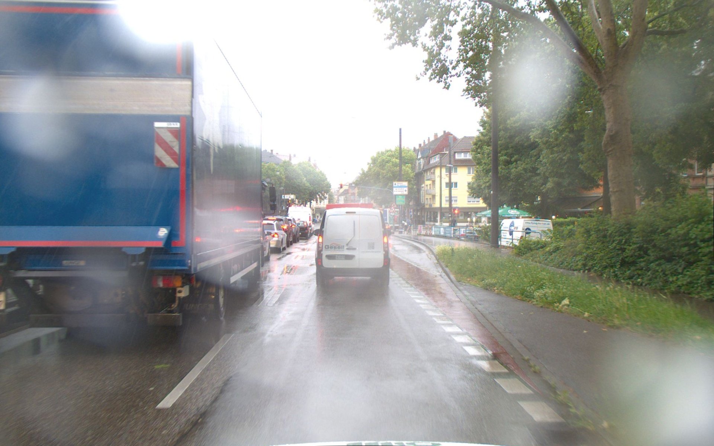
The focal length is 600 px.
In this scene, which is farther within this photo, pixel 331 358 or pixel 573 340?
pixel 331 358

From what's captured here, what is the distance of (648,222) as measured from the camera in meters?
13.3

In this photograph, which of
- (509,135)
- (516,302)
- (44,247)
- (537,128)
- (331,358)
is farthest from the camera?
(509,135)

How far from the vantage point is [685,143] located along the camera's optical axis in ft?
92.7

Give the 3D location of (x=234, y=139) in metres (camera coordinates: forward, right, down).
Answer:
(6.68, -1.43, -0.85)

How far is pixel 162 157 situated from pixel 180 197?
0.45 m

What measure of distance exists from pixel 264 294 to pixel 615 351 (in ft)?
13.2

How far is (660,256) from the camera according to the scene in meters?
12.9

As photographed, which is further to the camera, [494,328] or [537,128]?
[537,128]

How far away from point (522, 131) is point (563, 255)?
108 ft

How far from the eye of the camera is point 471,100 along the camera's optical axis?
23212 millimetres

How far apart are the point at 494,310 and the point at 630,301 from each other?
2.18 m

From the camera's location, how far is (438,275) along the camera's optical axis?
17.0 metres

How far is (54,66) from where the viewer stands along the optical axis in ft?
21.4

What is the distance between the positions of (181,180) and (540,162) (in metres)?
39.6

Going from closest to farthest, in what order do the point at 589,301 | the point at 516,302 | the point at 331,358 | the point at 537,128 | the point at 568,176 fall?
the point at 589,301, the point at 516,302, the point at 331,358, the point at 568,176, the point at 537,128

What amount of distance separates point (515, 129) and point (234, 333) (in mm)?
44797

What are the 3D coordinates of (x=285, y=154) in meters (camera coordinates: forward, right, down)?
(6.88, -0.89, -0.71)

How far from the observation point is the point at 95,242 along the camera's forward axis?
6.42 m

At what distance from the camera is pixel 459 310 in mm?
10396

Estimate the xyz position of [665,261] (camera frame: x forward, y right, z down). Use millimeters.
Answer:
(12813, 6449, 862)

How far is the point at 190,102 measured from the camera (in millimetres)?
6580
